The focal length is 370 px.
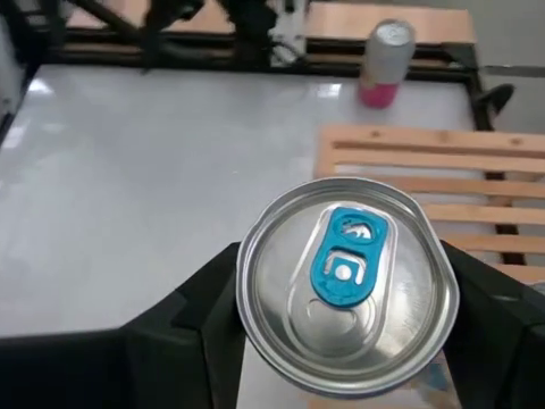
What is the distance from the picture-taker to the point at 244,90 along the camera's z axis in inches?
24.62

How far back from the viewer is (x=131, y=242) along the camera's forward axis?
0.510 metres

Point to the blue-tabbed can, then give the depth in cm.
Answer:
[344,285], 8.5 cm

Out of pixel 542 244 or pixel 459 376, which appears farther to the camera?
pixel 542 244

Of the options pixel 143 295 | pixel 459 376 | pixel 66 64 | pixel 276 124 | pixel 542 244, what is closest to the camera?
pixel 459 376

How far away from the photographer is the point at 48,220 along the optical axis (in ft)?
1.739

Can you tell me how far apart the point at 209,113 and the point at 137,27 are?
0.168m

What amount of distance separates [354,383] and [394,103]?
1.933 feet

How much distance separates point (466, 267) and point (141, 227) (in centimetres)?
48.8

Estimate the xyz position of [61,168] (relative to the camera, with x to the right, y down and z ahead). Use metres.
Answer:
(-0.310, -0.053, 0.569)

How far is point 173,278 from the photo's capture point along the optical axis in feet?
1.587

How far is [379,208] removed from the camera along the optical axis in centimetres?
9.5

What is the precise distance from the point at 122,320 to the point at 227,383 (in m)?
0.433

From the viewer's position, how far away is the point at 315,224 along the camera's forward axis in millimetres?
94

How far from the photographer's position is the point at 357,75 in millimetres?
622

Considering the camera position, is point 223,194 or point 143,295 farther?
point 223,194

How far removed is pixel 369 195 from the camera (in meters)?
0.096

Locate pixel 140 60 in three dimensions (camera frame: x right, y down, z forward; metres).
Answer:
(-0.225, -0.245, 0.648)
